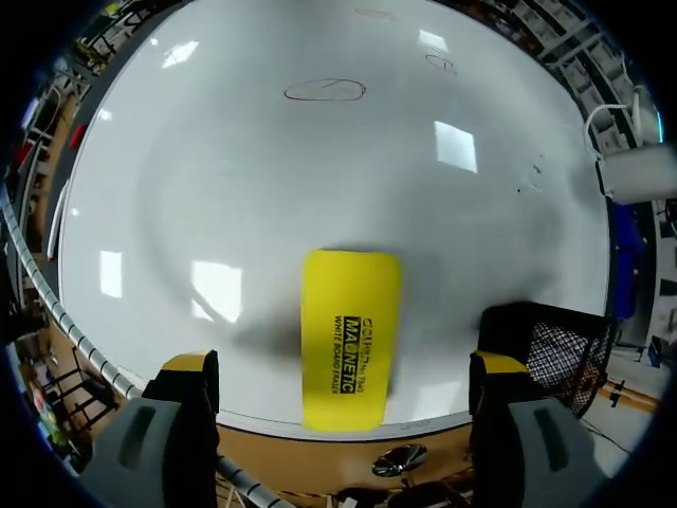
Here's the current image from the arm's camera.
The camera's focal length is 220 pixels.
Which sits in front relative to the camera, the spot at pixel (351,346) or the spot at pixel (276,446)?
Comparing how far the spot at pixel (351,346) and the spot at pixel (276,446) are from the camera, the nearer is the spot at pixel (351,346).
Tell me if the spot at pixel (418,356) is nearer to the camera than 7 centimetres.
No
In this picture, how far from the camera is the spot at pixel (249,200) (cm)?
From the viewpoint of this photo, the spot at pixel (249,200) is 12.8 centimetres away.
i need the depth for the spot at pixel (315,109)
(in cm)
The photo places the spot at pixel (315,109) at a depth of 13.3 centimetres.
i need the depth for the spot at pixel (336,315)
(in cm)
The depth of the spot at pixel (336,315) is 10.8 centimetres.
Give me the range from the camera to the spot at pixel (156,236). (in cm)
Along the camera's viewing axis, the spot at pixel (156,236) is 12.0 centimetres out.
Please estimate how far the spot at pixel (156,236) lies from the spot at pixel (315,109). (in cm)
The real-world distance between the spot at pixel (156,236) and the spot at pixel (315,109) is approximately 14.9 centimetres.
